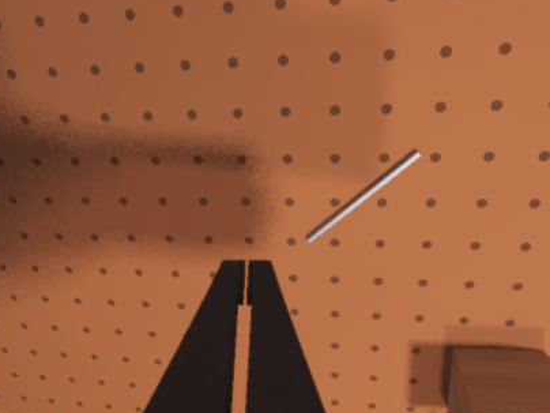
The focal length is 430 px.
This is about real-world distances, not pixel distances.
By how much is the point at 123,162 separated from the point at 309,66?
10.7cm

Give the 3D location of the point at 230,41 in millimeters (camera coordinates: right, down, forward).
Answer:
(-20, -73, 192)

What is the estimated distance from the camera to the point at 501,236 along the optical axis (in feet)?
0.691

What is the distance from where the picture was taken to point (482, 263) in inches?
8.58

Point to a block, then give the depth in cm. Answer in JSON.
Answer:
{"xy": [515, 409], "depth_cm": 20.0}

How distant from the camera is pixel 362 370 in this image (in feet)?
0.842

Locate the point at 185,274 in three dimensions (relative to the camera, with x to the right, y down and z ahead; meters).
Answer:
(-0.052, 0.039, 0.248)

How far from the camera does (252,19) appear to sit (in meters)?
0.188

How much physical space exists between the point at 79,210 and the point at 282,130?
0.409 feet

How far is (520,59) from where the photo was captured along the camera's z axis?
179 mm

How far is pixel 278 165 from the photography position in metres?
0.213

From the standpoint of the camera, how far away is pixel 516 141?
19.2 centimetres

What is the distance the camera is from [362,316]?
241mm
